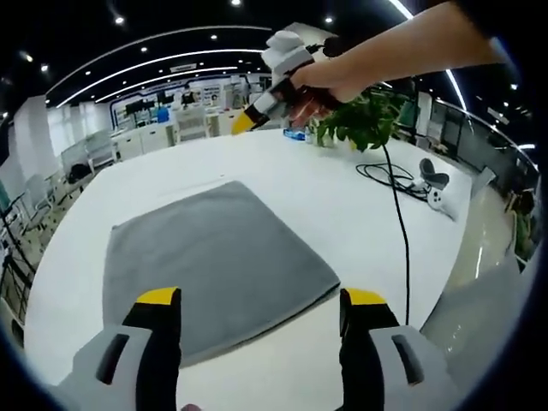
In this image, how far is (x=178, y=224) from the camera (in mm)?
358

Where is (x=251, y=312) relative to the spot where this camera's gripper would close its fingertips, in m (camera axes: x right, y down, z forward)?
(-0.021, 0.087, 0.088)

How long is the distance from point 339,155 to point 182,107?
3.076m

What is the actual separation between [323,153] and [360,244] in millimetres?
533

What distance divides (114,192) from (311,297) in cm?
71.8

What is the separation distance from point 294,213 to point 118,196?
1.908 feet

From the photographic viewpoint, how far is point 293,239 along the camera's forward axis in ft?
1.075

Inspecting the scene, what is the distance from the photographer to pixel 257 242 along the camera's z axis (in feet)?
1.051

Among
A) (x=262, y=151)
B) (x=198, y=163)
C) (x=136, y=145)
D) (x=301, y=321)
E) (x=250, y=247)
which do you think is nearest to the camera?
(x=301, y=321)

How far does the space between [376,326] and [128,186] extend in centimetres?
75.1

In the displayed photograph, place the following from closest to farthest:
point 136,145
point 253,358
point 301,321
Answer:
1. point 253,358
2. point 301,321
3. point 136,145

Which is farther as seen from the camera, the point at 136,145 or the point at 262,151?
the point at 136,145

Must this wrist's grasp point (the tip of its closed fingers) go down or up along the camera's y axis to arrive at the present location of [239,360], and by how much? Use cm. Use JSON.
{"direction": "down", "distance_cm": 12.8}

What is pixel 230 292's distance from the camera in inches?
9.36

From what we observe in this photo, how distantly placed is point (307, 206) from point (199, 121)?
2.597 meters

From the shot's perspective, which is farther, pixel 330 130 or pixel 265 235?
pixel 330 130

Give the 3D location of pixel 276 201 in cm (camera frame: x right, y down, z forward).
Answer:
(1.7, -1.7, 43.0)

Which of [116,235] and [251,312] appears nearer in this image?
[251,312]

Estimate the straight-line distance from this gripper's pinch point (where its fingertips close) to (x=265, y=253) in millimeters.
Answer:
177

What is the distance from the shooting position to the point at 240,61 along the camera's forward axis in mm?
4662

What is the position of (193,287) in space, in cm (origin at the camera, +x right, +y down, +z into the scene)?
(-11.5, 11.9, 24.0)

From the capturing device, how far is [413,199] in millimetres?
442

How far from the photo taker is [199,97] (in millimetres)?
4991

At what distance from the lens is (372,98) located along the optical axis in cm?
51.9

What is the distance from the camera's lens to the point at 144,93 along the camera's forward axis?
4.208m

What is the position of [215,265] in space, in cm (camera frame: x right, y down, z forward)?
(-8.7, 9.2, 27.6)

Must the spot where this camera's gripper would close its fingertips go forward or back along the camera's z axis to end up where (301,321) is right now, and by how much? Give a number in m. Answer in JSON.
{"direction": "forward", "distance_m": 0.077}
